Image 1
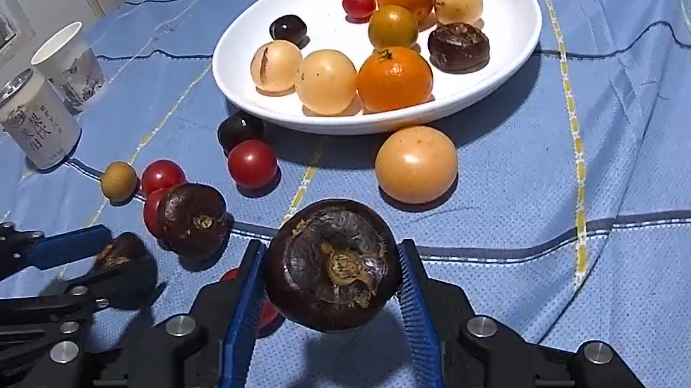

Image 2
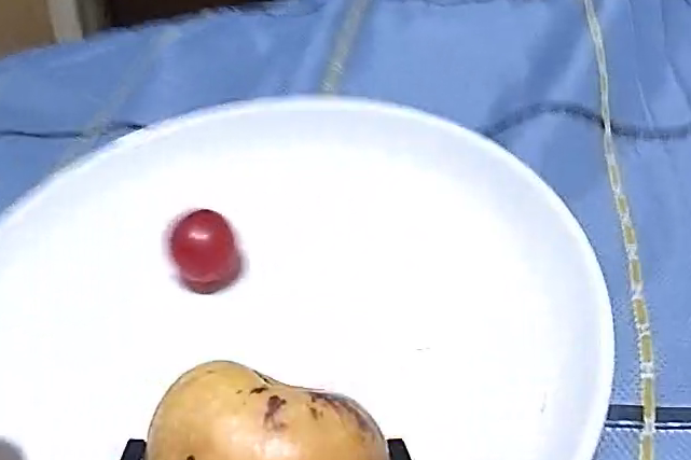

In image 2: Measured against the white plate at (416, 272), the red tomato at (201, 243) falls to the left in the image.
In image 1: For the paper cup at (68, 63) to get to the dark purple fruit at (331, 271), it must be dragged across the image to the right.
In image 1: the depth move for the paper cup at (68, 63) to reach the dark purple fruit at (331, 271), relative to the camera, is closer
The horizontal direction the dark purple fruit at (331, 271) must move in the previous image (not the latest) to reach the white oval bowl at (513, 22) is right.
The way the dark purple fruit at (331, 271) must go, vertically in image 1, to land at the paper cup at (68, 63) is up.
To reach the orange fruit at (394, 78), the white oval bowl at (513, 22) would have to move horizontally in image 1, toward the left.
